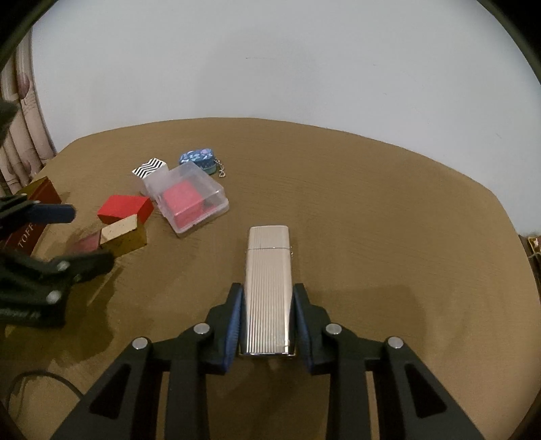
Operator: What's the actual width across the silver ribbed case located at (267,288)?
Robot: 2.7 centimeters
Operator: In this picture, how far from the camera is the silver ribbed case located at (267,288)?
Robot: 11.3 centimeters
